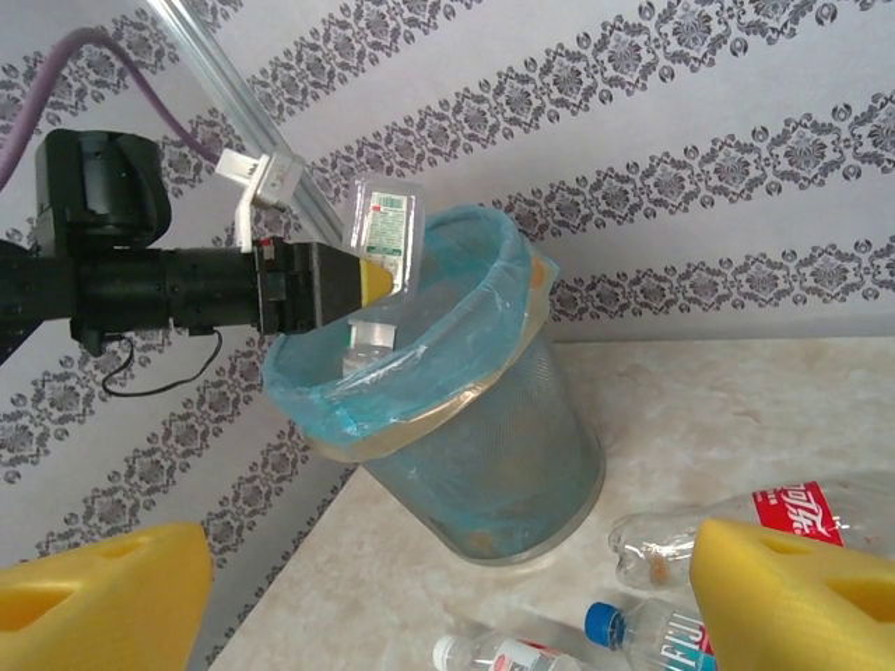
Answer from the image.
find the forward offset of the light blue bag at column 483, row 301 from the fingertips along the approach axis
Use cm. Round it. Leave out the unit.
31
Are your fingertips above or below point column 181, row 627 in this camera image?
above
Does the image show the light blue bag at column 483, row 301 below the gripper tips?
no
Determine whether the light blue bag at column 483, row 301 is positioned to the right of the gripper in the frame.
yes
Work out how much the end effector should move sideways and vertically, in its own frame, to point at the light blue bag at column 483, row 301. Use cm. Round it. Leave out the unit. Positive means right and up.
3, -8
